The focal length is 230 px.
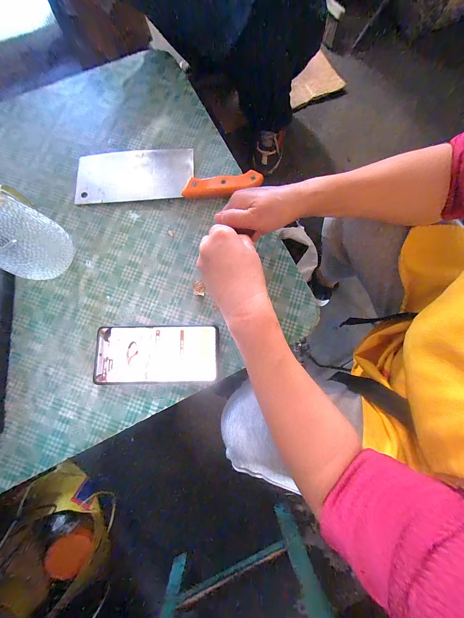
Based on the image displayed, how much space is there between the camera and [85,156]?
0.370 metres

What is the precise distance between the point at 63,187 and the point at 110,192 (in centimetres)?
7.5

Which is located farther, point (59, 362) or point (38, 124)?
point (38, 124)

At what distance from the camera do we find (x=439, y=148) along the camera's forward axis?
0.274m

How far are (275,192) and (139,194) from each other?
225 mm

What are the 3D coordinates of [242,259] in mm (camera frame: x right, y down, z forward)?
(10, -48, 219)

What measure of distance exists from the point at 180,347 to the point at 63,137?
404 mm

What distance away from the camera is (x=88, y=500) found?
1.873ft

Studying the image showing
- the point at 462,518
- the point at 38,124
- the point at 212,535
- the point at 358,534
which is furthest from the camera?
the point at 212,535

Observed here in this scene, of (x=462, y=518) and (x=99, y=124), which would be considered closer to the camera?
(x=462, y=518)

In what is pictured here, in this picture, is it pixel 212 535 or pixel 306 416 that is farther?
pixel 212 535

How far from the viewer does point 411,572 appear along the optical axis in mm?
134

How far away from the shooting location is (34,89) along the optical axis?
390 millimetres

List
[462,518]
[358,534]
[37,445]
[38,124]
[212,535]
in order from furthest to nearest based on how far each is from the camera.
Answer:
[212,535]
[38,124]
[37,445]
[358,534]
[462,518]

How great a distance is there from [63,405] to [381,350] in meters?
0.482

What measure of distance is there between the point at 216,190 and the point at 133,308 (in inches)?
8.68

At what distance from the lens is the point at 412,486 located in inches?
6.73

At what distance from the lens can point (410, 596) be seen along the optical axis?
0.130 meters

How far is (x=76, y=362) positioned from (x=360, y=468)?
0.355 meters

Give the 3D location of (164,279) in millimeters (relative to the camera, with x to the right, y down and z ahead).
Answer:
(-101, -43, 337)

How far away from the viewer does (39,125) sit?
37.1 centimetres

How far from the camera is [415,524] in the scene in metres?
0.146

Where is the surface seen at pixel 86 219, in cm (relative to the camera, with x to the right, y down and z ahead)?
(-22.6, -13.9, 35.1)
